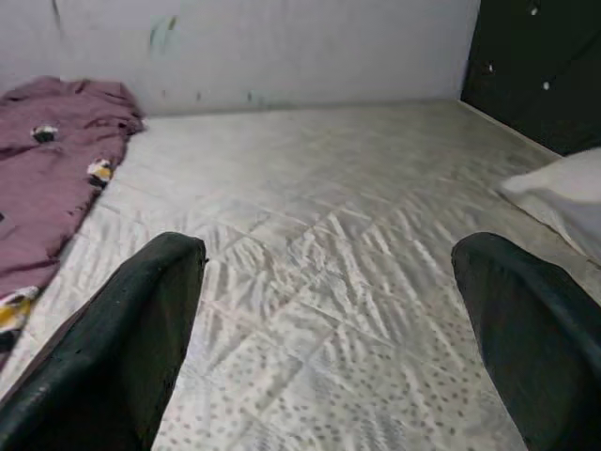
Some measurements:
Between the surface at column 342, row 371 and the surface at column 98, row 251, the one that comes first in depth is the surface at column 342, row 371.
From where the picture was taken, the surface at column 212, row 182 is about 37.1 inches away.
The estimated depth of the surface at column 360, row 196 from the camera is 34.8 inches.
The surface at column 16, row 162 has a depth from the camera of 38.8 inches.
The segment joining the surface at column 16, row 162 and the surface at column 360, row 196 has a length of 34.8 inches.
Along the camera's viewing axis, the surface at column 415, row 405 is 18.5 inches out.
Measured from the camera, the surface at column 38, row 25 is 46.1 inches away.
